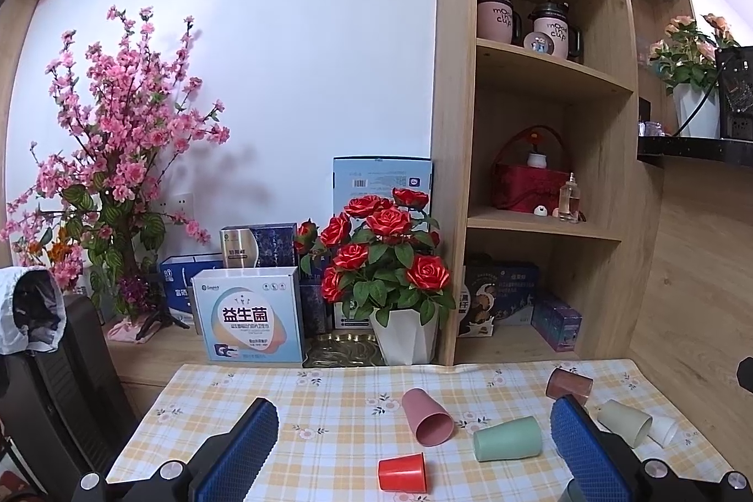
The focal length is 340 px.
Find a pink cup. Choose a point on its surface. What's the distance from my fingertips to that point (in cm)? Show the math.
Where the fingertips would meet: pixel (411, 389), depth ≈ 13.1 cm
Pink cup: pixel (431, 423), depth ≈ 58.7 cm
Forward = object depth - fingertip depth = 58.7 - 13.1 = 45.6 cm
Right of the fingertips ≈ 3.4 cm
Down from the fingertips ≈ 18.6 cm
Distance = sqrt(forward^2 + right^2 + down^2) = sqrt(45.6^2 + 3.4^2 + 18.6^2) = 49.4 cm
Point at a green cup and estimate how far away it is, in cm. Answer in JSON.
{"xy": [517, 438], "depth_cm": 49.9}
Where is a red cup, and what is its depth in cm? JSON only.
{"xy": [400, 473], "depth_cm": 43.6}
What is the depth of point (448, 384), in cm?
72.5
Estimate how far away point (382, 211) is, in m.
0.593
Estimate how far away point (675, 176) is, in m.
0.609
